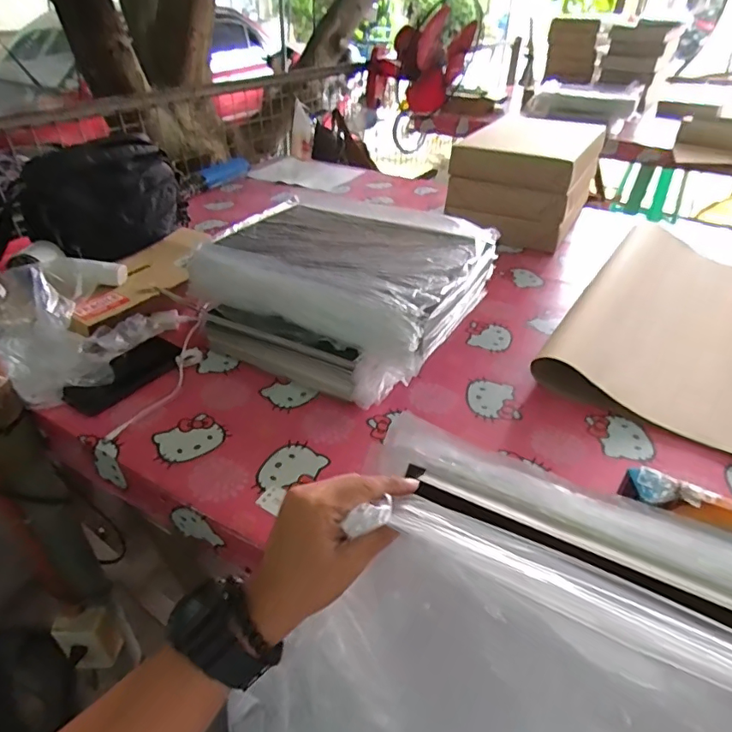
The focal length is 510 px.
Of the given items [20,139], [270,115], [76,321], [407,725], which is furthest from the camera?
[270,115]

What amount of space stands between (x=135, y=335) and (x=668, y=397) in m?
0.76

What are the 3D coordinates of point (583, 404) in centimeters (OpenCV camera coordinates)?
(29.1, 5.2, 67.9)

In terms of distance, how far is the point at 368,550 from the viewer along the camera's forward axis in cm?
33.0

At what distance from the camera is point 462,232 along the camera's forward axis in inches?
33.00

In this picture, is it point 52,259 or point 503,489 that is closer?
point 503,489

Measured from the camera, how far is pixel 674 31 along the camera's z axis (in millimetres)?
2220

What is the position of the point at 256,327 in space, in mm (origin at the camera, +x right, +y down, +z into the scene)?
(-162, -57, 748)

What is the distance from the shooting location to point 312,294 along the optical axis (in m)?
0.69

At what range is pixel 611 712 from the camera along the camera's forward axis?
27.0 cm

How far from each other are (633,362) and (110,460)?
70.9cm

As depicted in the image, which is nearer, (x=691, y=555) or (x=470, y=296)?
(x=691, y=555)

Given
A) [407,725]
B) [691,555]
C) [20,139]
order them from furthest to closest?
[20,139] → [407,725] → [691,555]

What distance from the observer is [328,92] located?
5.982 feet

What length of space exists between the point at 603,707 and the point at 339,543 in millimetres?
169

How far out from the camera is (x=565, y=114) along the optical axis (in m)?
2.04

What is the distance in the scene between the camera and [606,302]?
2.713 ft

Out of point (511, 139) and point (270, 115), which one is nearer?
point (511, 139)

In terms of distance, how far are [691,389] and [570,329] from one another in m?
0.17

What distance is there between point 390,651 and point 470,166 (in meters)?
0.95

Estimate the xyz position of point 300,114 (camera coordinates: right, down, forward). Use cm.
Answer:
(-21.8, -84.5, 169.8)

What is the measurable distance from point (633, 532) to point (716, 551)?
4.9 centimetres

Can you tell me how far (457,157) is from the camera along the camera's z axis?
3.501 feet
